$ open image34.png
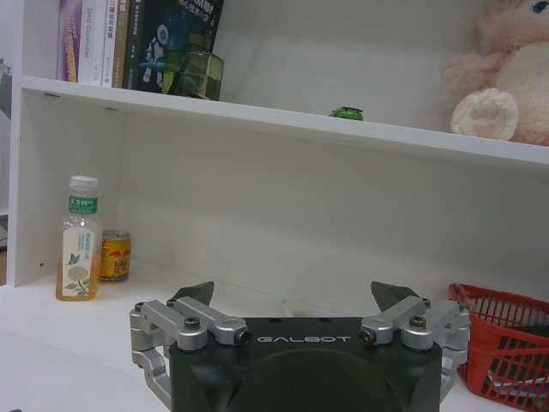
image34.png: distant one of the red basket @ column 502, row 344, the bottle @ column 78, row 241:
bottle
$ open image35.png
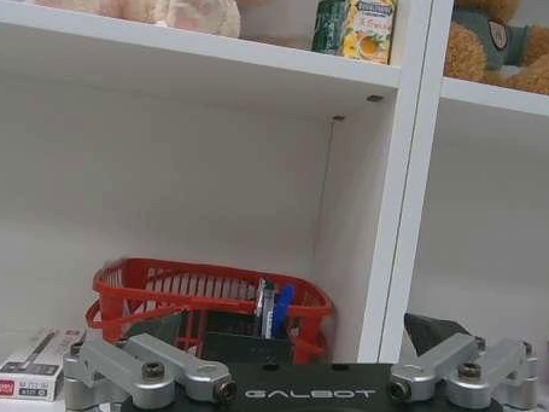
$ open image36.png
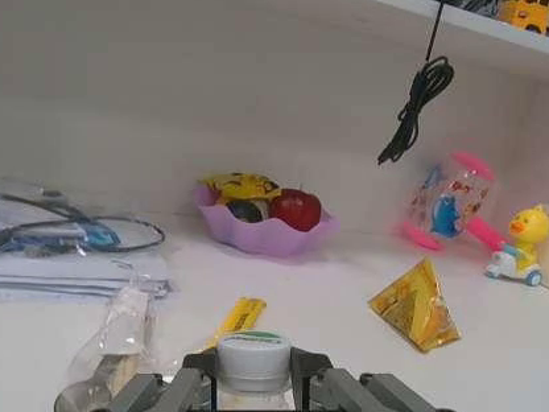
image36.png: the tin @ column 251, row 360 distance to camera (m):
0.190
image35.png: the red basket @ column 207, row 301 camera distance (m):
0.439
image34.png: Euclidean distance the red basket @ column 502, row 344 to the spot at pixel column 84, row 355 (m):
0.548
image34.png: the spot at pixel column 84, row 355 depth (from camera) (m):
0.429
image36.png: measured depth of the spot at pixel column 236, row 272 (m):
0.616
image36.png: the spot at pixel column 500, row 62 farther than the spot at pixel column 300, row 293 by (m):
0.290
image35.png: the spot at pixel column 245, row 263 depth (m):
0.636
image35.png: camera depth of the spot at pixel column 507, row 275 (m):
0.681
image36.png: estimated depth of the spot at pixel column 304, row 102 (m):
0.848
